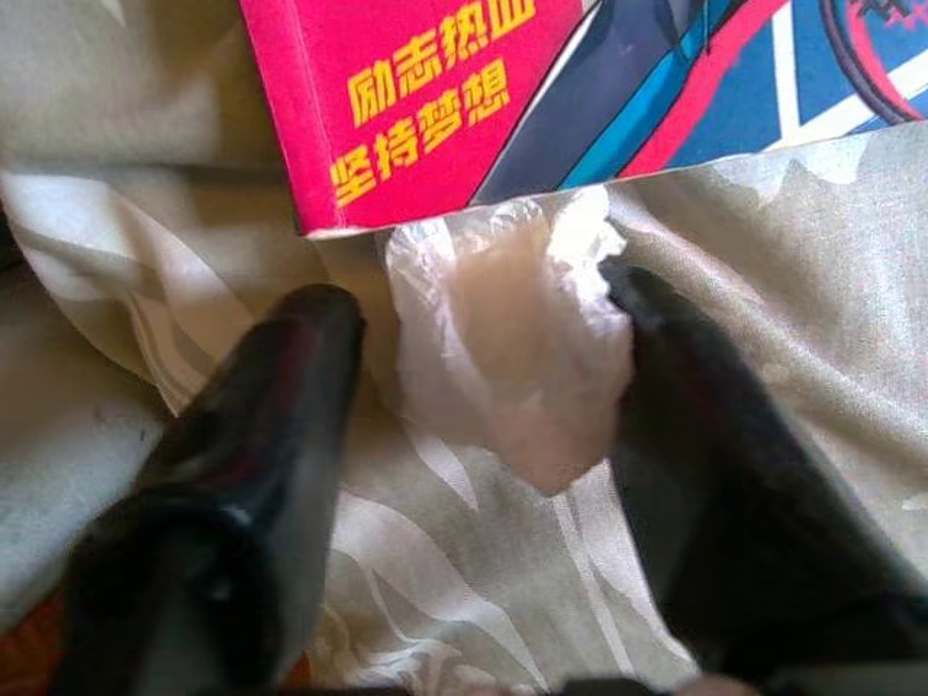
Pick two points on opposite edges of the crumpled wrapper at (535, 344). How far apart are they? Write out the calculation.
Physical size ≈ 3.5 cm
Edges: (398, 361), (632, 333)
Apparent size = √((632 - 398)² + (361 - 333)²) = 236 px
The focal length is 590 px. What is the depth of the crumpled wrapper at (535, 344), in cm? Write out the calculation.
Distance = focal length · physical size / apparent size = 590 · 3.5 / 236 = 8.8 cm
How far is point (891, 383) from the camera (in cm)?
10.7
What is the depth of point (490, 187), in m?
0.078
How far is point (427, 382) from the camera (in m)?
0.088
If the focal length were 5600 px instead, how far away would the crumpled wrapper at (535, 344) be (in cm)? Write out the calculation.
Distance = focal length · physical size / apparent size = 5600 · 3.5 / 236 = 83.1 cm
